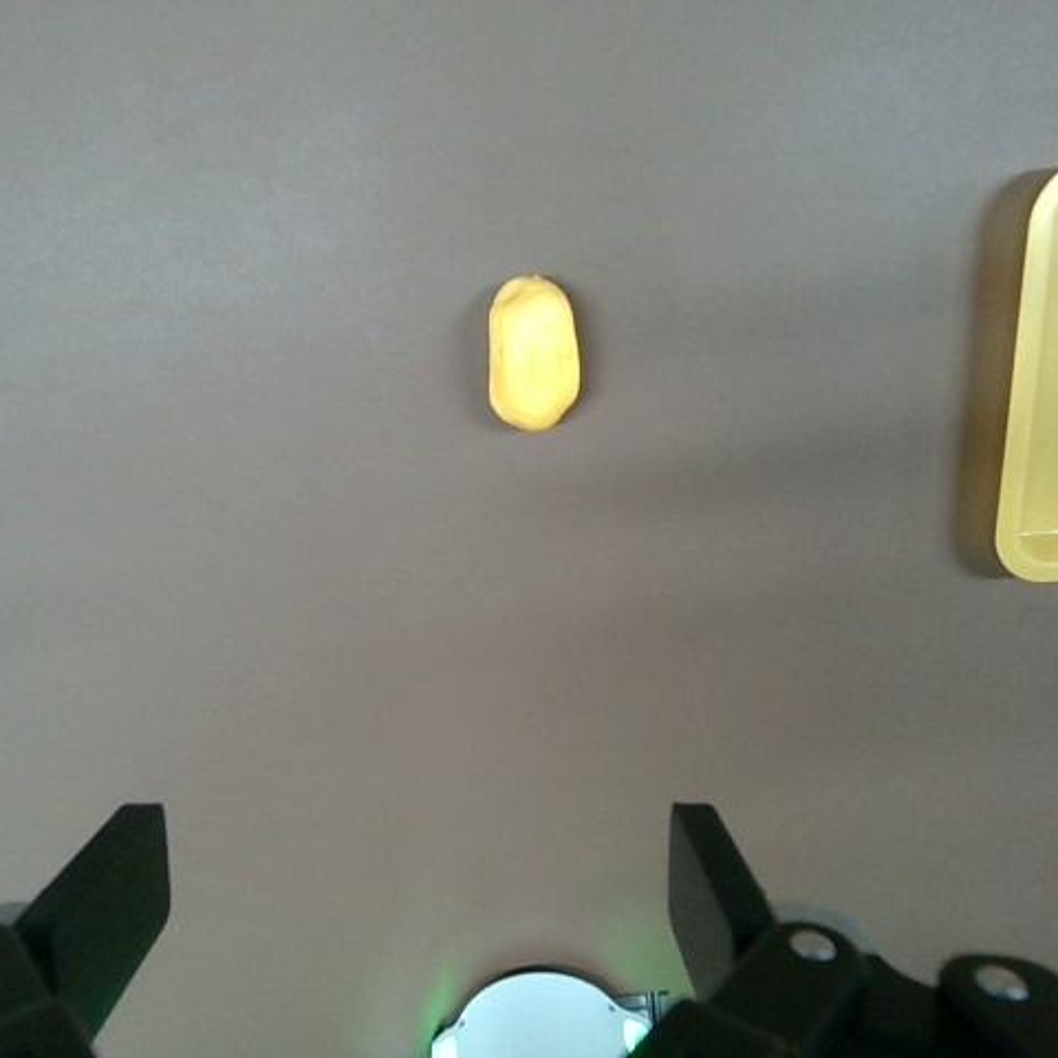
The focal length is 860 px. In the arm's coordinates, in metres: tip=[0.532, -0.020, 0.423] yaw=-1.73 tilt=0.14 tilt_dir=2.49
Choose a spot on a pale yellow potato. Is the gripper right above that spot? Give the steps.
Pale yellow potato: at (534, 369)
Spot straight below the gripper: (501, 497)
Gap right in the picture: about 0.023 m
Gap up in the picture: about 0.085 m
Picture right, in the arm's axes = (cos(yaw), sin(yaw)) = (cos(-1.73), sin(-1.73)) = (-0.159, -0.987)
Picture up, in the arm's axes = (-sin(yaw), cos(yaw)) = (0.987, -0.159)
Move = gap right * picture right + gap up * picture up = 0.023 * (-0.159, -0.987) + 0.085 * (0.987, -0.159) = (0.080, -0.036) m
New position = tip + move = (0.532, -0.020) + (0.080, -0.036) = (0.612, -0.056) m
Distance to move = sqrt(0.080^2 + (-0.036)^2) = 0.088 m
Lined up (within 0.02 m)? 0.088 >= 0.02, so no
